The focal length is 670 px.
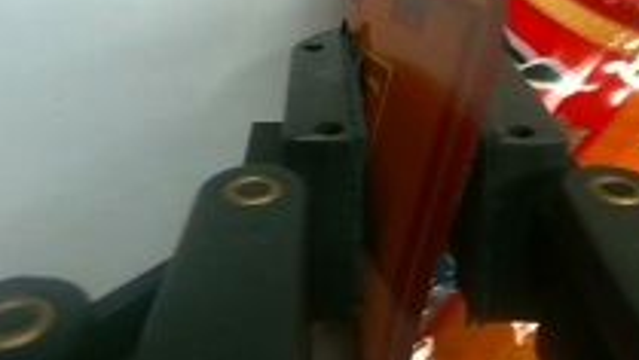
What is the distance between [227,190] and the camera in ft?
0.241

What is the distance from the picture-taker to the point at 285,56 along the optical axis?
0.112 metres

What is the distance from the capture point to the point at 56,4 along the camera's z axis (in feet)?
0.343

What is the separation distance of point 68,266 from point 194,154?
0.024 metres

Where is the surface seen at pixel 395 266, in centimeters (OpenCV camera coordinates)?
(0.9, 1.0, 7.8)

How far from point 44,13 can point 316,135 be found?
55 mm

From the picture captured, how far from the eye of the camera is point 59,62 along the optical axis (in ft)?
0.333

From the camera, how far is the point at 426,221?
73 mm

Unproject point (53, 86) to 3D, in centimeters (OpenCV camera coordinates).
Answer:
(-4.0, -1.4, 10.0)

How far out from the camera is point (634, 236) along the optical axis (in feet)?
0.213

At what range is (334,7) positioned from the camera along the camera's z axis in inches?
4.64

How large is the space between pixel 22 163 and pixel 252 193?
41 millimetres

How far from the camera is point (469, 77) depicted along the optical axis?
66 millimetres

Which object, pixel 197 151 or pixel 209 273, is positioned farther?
pixel 197 151

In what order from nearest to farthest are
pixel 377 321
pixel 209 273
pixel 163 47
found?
pixel 209 273 < pixel 377 321 < pixel 163 47

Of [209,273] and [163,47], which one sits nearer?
[209,273]

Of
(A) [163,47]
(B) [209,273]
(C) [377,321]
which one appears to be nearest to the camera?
(B) [209,273]

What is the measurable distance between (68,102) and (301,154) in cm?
4.3

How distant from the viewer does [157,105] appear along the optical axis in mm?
103

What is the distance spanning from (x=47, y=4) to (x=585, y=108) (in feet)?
0.299

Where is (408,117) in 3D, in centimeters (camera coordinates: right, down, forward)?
(1.0, -0.7, 7.7)

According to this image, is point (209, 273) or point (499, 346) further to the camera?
point (499, 346)
